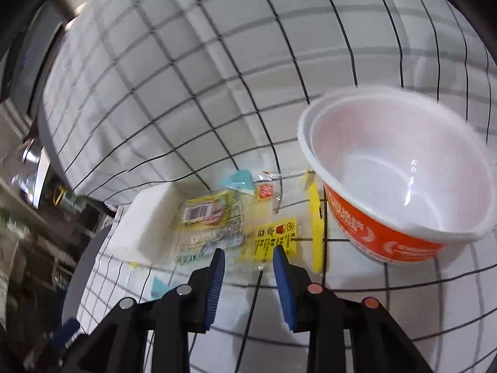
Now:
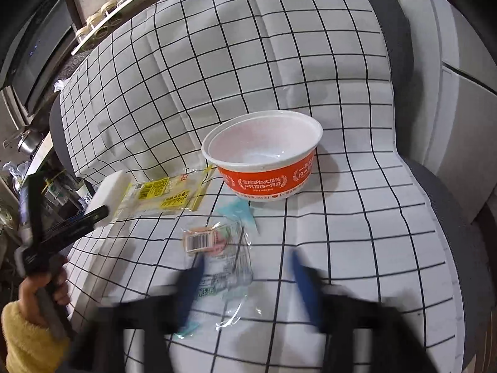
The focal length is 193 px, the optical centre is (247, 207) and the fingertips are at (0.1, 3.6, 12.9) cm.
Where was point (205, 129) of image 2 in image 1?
[278, 110]
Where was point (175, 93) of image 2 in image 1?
[217, 45]
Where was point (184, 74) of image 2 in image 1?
[234, 9]
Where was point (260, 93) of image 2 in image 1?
[381, 58]
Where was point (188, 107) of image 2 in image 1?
[245, 69]
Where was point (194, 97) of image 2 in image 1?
[257, 51]
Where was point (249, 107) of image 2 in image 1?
[358, 76]
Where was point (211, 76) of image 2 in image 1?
[291, 12]
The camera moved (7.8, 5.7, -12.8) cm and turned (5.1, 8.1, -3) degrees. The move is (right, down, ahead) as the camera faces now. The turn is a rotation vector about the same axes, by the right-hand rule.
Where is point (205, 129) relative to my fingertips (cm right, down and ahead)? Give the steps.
Same point in image 1: (278, 110)
Lens distortion: too large to triangulate
Depth by eye ≈ 29.5 cm
Right of the camera ≈ -7.0 cm
Down from the camera ≈ -12.9 cm
Offset = (right, down, depth) - fingertips = (-7.0, -12.9, 29.5) - (0.1, 3.6, 12.9) = (-7.1, -16.5, 16.6) cm
If I closed now, would that point be between the fingertips? no
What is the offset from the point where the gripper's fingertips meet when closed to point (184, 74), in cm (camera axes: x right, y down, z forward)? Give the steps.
Same point in image 1: (234, 9)
Lens distortion: too large to triangulate
Depth by eye ≈ 22.3 cm
Right of the camera ≈ -9.3 cm
Down from the camera ≈ -19.7 cm
Offset = (right, down, depth) - fingertips = (-9.3, -19.7, 22.3) - (0.1, 3.6, 12.9) = (-9.4, -23.3, 9.4) cm
If I closed now, would that point be between the fingertips? no
